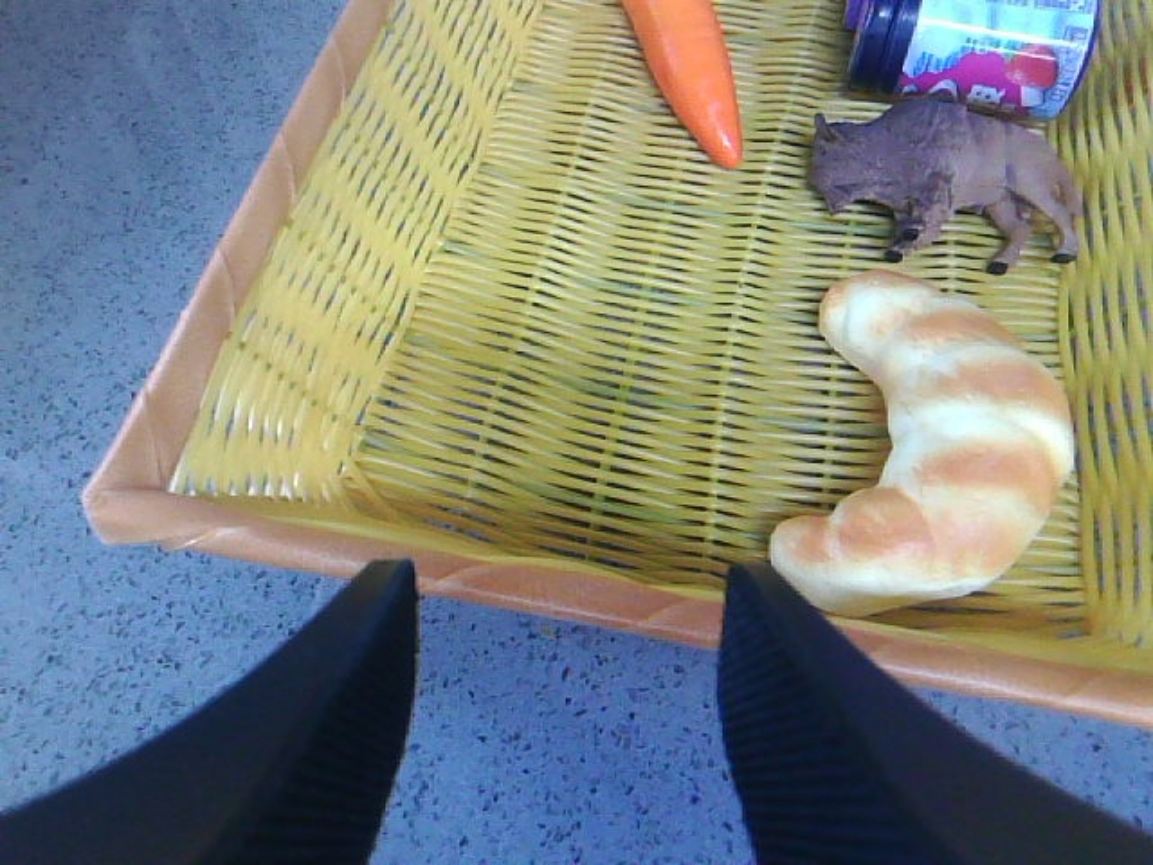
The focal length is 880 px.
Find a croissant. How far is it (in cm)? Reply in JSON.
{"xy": [962, 496], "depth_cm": 23.8}
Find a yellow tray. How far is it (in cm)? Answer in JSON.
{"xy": [498, 341], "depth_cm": 29.9}
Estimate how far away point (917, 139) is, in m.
0.309
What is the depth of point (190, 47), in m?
0.385
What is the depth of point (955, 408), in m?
0.247
